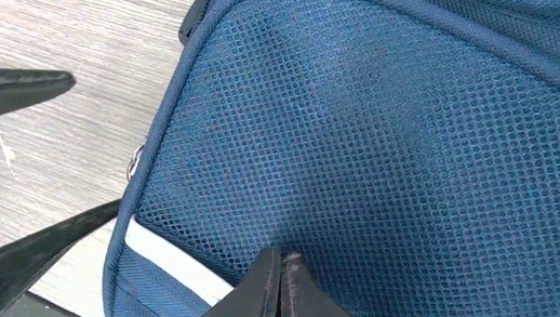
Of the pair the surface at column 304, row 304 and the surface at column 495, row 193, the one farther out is the surface at column 495, row 193.
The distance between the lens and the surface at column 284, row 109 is 14 centimeters.
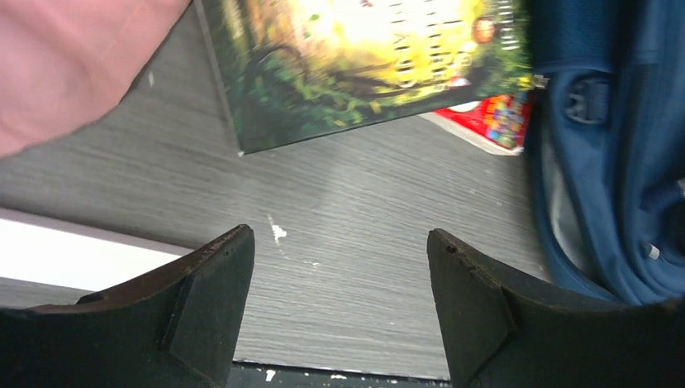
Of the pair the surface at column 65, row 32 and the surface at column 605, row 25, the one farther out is the surface at column 605, row 25.
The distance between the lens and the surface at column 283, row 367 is 27 centimeters.
